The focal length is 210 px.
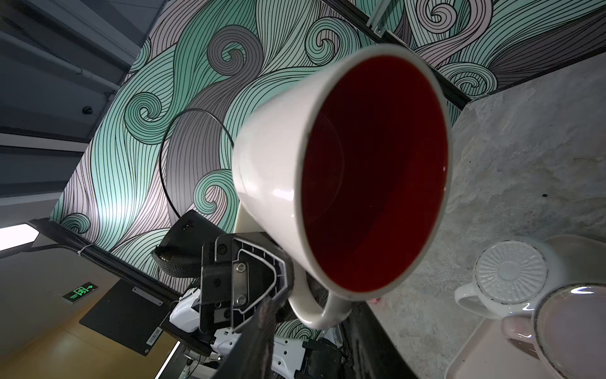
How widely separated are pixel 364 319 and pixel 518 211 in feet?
1.40

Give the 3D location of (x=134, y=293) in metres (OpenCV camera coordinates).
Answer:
(-0.585, 0.332, 0.715)

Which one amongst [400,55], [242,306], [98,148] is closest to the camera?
[400,55]

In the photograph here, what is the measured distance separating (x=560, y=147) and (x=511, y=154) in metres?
0.08

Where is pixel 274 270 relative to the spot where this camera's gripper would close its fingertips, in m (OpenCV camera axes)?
(-0.022, -0.003, 0.038)

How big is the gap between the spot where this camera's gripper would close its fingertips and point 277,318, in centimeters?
8.7

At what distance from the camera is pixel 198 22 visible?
640mm

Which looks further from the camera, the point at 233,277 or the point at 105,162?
the point at 105,162

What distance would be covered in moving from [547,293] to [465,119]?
1.959ft

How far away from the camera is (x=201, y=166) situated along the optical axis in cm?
67.6

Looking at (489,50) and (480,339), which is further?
(489,50)

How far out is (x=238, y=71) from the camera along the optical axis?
661 millimetres

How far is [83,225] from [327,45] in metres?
0.93

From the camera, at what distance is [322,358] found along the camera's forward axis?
41.2 cm

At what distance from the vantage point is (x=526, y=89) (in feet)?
1.62

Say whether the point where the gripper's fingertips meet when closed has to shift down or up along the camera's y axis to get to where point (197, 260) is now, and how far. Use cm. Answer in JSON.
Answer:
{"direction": "down", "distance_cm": 2.2}

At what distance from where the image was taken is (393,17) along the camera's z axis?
60.9 cm

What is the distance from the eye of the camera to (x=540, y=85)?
1.520ft

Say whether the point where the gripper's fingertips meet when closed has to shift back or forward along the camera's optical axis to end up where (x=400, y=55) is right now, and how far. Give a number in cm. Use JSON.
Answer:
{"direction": "back", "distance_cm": 2.4}

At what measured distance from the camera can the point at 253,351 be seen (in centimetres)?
6.5

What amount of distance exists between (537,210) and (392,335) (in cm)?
33.0

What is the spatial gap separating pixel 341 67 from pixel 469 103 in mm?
808

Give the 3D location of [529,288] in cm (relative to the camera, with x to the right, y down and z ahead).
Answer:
(22.4, 9.6, 21.6)

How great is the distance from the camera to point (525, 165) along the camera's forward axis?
387 millimetres

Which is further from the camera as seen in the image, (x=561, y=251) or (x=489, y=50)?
(x=489, y=50)

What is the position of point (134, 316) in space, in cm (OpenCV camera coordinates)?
(-57.8, 39.9, 70.6)

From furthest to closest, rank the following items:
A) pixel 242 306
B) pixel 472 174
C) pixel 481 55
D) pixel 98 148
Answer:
pixel 98 148
pixel 481 55
pixel 472 174
pixel 242 306
